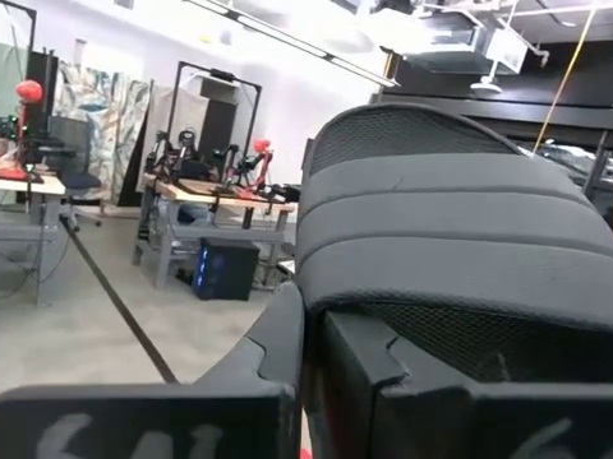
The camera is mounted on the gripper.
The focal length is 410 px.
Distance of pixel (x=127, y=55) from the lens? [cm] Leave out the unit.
471.8
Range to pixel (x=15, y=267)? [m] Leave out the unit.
2.586
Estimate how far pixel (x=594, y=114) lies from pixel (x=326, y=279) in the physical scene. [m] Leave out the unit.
4.992
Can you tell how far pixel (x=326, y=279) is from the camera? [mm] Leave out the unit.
103
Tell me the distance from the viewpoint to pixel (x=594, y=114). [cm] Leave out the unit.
413.4
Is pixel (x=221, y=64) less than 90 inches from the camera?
No.
